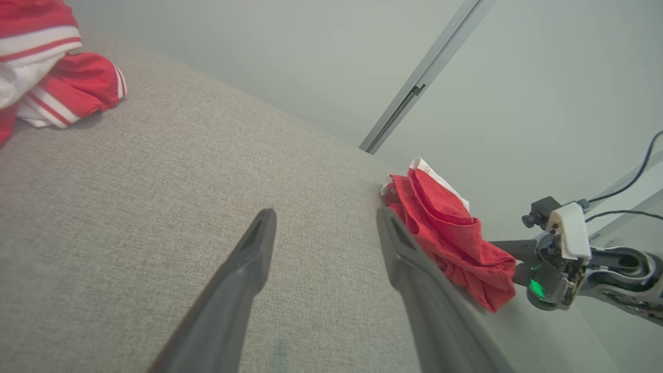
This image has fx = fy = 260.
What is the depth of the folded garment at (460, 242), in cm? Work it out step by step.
Real size ≈ 18.6 cm
Edges: (403, 176), (509, 300)
Apparent size = √((509 - 403)² + (300 - 176)²) = 163 px
Distance = focal length × real size / apparent size = 260 × 18.6 / 163 = 29.7 cm
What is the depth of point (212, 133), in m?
0.27
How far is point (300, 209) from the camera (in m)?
0.25
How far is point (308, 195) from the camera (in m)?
0.27
